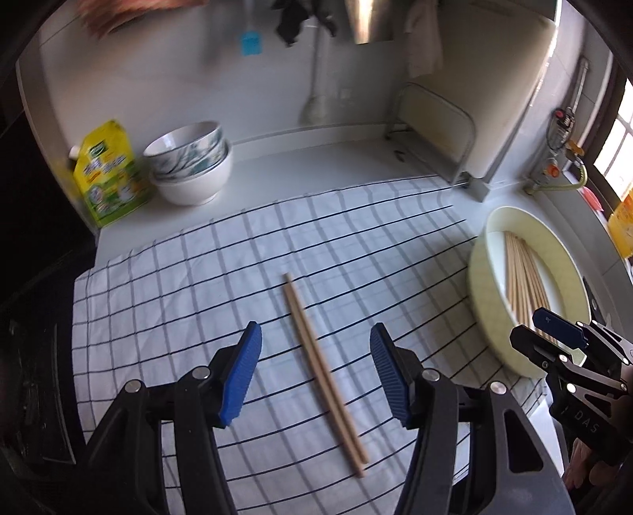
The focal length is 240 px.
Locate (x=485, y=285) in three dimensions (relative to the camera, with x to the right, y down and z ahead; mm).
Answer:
(206, 24, 242)

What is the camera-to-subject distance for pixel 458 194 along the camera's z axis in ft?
1.39

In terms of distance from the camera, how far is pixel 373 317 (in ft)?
0.90

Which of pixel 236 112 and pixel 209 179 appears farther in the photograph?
pixel 236 112

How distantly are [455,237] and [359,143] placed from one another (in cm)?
29.7

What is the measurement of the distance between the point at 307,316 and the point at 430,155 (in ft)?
1.44

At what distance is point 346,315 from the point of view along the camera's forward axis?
275 millimetres

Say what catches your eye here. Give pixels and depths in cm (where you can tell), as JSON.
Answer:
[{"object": "checked cloth", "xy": [197, 269], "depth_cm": 28.9}, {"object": "basin", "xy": [481, 285], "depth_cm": 25.2}, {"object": "yellow refill pouch", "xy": [110, 170]}]

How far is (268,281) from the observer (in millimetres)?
290

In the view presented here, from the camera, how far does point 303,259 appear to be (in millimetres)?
311

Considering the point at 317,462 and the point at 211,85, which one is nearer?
the point at 317,462

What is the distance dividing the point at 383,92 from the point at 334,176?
246mm

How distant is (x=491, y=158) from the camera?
31.1cm

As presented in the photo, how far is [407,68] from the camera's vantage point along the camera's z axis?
0.36m

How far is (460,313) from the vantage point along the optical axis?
0.927 feet

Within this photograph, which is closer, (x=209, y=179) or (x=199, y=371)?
(x=199, y=371)

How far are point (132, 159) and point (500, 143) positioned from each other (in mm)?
627

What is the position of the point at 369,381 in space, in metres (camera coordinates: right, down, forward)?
(0.058, 0.123, 0.235)
